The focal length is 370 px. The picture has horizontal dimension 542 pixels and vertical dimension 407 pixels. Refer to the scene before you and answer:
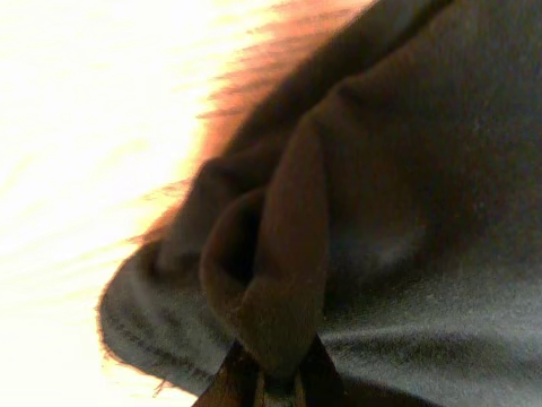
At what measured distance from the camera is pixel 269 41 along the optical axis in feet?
0.361

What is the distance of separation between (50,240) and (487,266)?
6.73 inches

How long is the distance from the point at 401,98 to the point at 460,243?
47 millimetres

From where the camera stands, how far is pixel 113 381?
0.639 ft

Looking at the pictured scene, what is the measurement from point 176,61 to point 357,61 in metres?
0.057

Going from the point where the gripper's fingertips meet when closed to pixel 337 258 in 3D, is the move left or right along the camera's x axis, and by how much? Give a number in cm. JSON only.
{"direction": "right", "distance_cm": 1.9}

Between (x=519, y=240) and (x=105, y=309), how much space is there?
16.5 centimetres

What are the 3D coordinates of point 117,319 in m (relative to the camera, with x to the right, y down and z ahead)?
(-0.067, 0.050, 0.161)

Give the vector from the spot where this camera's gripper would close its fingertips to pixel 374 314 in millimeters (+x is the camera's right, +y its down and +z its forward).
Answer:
(33, 3, 27)

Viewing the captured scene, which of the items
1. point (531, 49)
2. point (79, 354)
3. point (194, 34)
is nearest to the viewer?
point (531, 49)

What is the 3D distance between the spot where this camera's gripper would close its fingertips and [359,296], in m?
0.038

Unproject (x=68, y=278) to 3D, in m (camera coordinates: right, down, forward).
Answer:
(-0.093, 0.034, 0.169)

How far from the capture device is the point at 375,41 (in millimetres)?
102

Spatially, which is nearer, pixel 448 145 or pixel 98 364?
pixel 448 145

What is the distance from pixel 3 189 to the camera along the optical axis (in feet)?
0.511

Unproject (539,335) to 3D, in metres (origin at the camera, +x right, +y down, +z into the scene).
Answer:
(0.087, 0.043, 0.116)

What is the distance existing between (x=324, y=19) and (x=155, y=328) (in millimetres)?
127

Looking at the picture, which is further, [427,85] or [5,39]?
[5,39]

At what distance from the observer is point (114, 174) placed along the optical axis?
0.141 metres

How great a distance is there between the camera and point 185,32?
0.114 metres

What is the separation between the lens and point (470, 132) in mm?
103

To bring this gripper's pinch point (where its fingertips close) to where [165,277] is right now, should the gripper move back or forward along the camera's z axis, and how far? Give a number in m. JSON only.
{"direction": "forward", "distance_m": 0.039}

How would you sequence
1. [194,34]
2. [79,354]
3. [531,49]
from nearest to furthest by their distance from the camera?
[531,49] < [194,34] < [79,354]

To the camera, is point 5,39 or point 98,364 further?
point 98,364

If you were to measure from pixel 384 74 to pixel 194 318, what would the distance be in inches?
4.07

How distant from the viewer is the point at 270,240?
9.6cm

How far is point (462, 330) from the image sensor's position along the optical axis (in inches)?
4.77
